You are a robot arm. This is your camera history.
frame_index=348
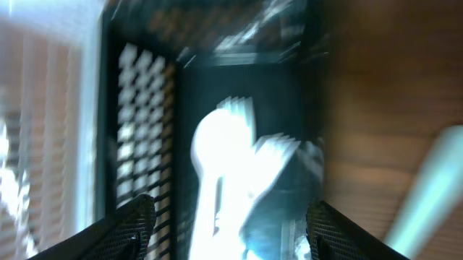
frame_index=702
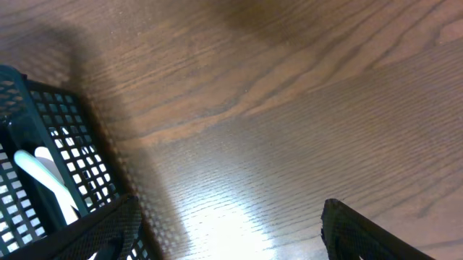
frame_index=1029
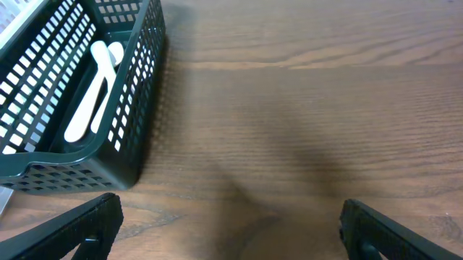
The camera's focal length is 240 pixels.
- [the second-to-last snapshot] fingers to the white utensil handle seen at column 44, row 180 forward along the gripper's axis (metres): 0.15
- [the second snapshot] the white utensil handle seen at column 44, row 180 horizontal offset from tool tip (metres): left by 0.22
